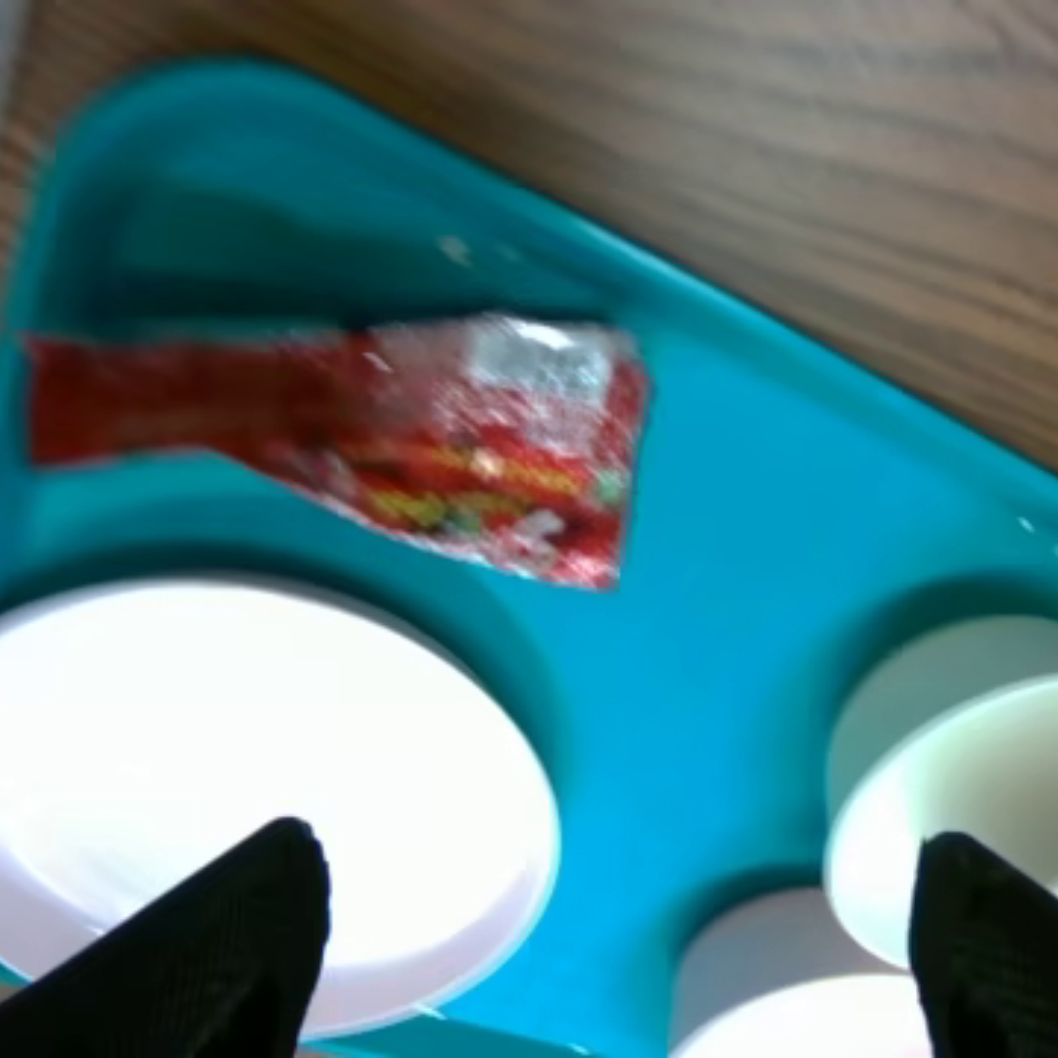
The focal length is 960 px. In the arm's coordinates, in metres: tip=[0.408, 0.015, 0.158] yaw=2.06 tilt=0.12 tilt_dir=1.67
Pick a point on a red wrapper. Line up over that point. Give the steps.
Red wrapper: at (454, 427)
Spot straight below the gripper: (556, 368)
Gap right in the picture ≈ -0.025 m
Gap up in the picture ≈ -0.013 m
Picture right, in the arm's axes = (cos(yaw), sin(yaw)) = (cos(2.06), sin(2.06)) = (-0.470, 0.883)
Picture up, in the arm's axes = (-sin(yaw), cos(yaw)) = (-0.883, -0.470)
Move = gap right · picture right + gap up · picture up = -0.025 · (-0.470, 0.883) + (-0.013) · (-0.883, -0.470) = (0.023, -0.016) m
Goal = tip + move = (0.408, 0.015) + (0.023, -0.016) = (0.431, -0.001) m
Length of the move = √(0.023² + (-0.016)²) = 0.028 m
Already lined up (within 0.02 m)? 0.028 ≥ 0.02, so no
